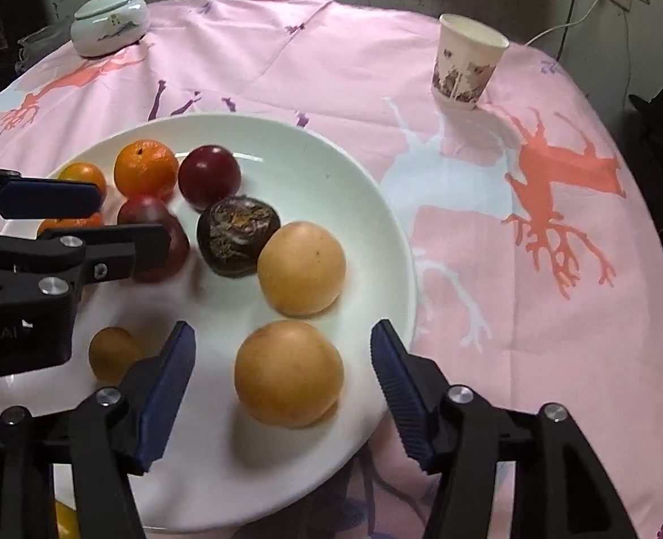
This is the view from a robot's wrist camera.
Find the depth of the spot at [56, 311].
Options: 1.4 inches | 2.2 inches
2.2 inches
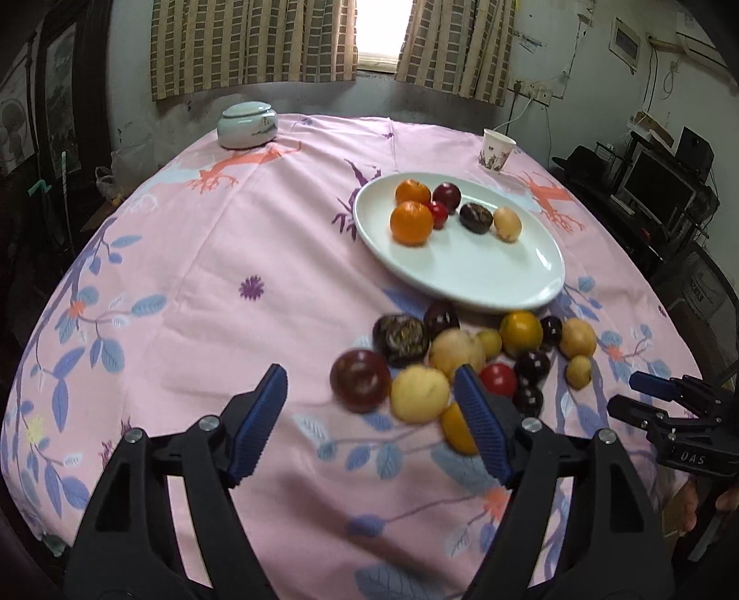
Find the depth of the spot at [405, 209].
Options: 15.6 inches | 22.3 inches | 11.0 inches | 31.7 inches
11.0 inches
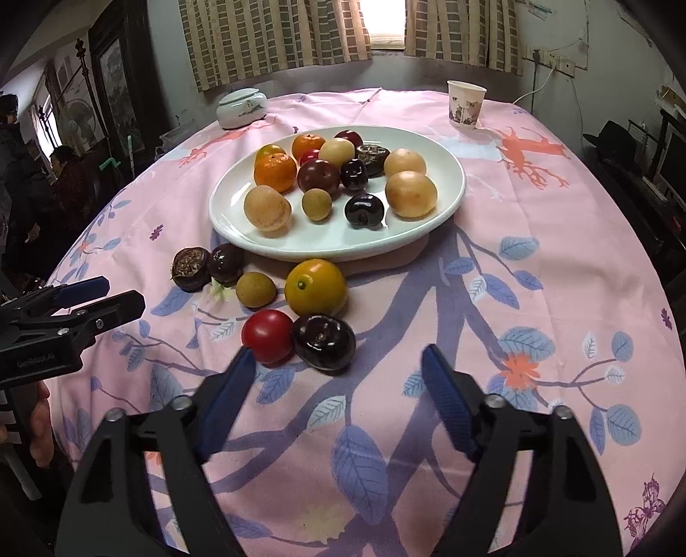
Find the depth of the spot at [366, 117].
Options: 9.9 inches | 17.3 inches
17.3 inches
